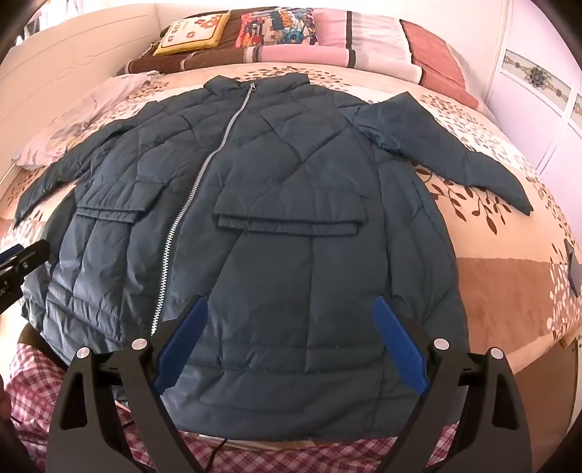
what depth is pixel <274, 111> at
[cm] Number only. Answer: 35.1
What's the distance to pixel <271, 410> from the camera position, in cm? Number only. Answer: 11.5
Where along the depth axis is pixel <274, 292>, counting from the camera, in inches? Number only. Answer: 6.4
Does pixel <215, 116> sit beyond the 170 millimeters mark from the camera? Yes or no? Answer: yes
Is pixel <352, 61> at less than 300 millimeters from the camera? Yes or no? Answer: no
